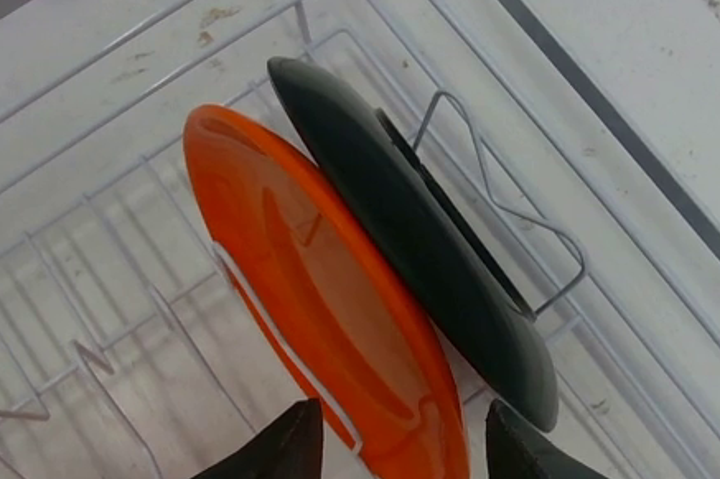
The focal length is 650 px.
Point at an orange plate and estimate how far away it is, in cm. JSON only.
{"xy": [323, 283], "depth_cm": 19.6}
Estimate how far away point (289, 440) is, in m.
0.116
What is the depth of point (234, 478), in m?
0.098
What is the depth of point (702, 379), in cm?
29.1
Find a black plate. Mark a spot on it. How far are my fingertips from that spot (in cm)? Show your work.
Where the fingertips would meet: pixel (399, 397), depth ≈ 14.9 cm
Black plate: pixel (422, 236), depth ≈ 15.8 cm
Ahead = object depth − fingertip depth = 15.8 − 14.9 = 0.9 cm
Right of the fingertips ≈ 0.6 cm
Down from the fingertips ≈ -3.8 cm
Distance = √(ahead² + right² + down²) = √(0.9² + 0.6² + (-3.8)²) = 4.0 cm
